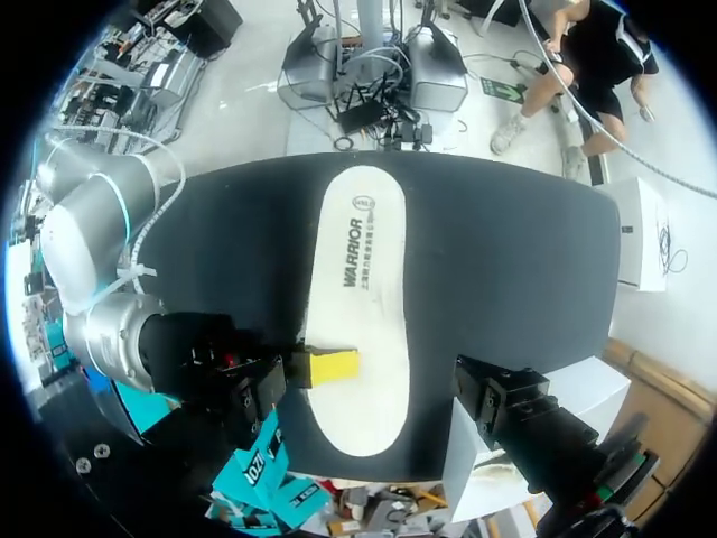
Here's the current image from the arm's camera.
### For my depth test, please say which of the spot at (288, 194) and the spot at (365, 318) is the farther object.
spot at (288, 194)

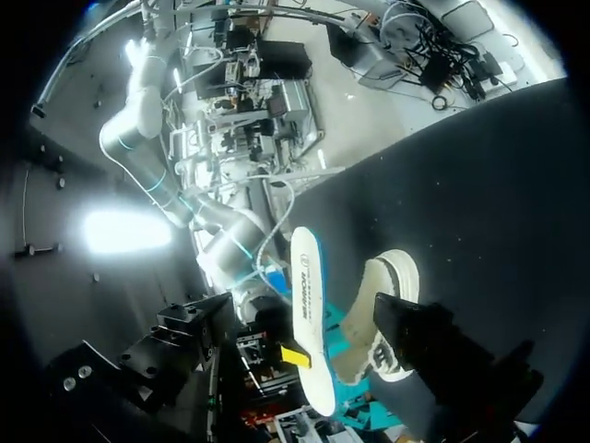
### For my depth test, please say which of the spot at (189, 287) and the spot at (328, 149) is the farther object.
spot at (189, 287)

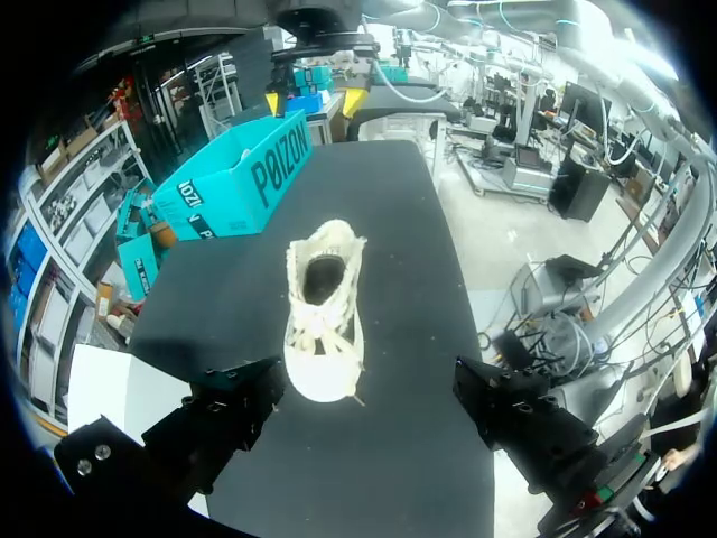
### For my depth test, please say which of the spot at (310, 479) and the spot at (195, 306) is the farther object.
spot at (195, 306)

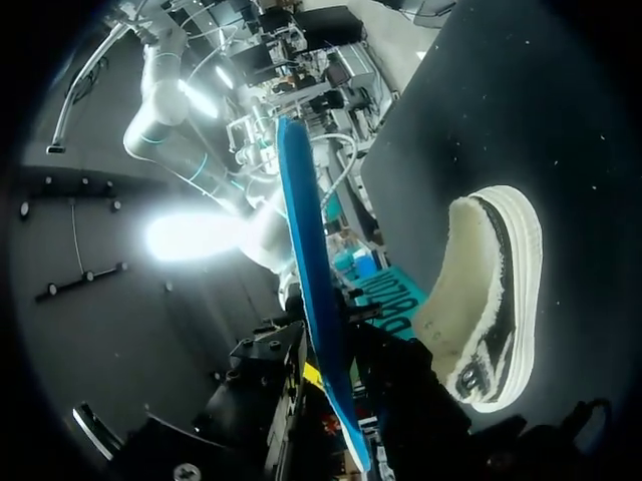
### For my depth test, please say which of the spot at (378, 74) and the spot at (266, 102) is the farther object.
spot at (266, 102)

